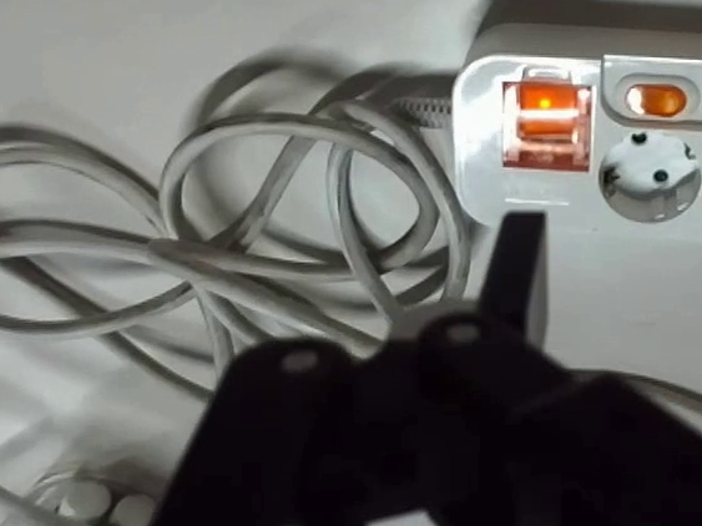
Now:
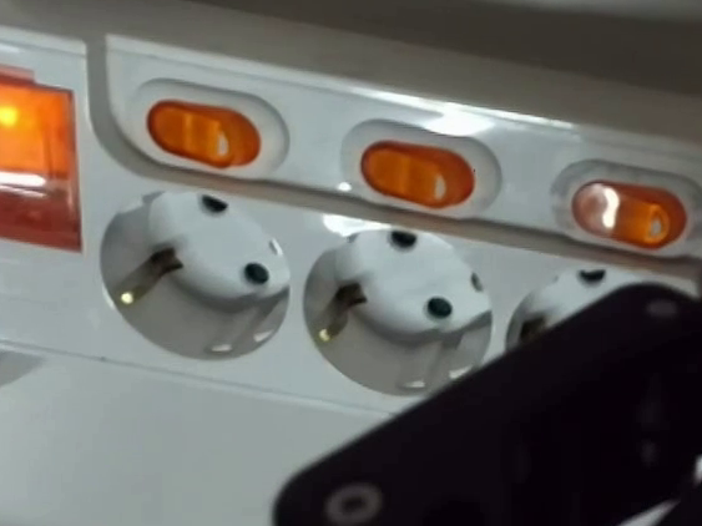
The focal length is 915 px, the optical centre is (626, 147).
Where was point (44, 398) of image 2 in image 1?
hidden
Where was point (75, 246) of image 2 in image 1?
[586, 169]
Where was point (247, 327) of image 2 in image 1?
[665, 204]
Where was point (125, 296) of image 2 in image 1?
[606, 194]
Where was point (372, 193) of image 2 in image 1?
out of view
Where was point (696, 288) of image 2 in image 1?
out of view
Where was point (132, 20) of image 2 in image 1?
[608, 44]
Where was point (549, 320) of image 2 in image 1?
out of view
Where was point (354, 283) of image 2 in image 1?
out of view
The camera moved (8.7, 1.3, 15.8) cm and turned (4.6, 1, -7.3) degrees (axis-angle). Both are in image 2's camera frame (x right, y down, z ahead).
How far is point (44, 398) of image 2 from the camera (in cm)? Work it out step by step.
Same point in image 1: hidden, so can't triangulate
Estimated depth ≈ 25.1 cm
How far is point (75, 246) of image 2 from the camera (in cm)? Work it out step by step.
Same point in image 1: (586, 169)
Lens distortion: small
Without the rotation = (586, 169) rotated by (-4.6, -1, 7.3) degrees = (563, 236)
Parallax in x = 563 - 75 = 488 px
Pixels from centre = 563 - 626 = -63 px
Depth = (focal length · move right - pixels from centre · move ahead) / parallax = (915 · 8.7 - (-63) · 15.8) / 488 = (7960.5 - (-995.4)) / 488 = 8955.9 / 488 = 18.4 cm
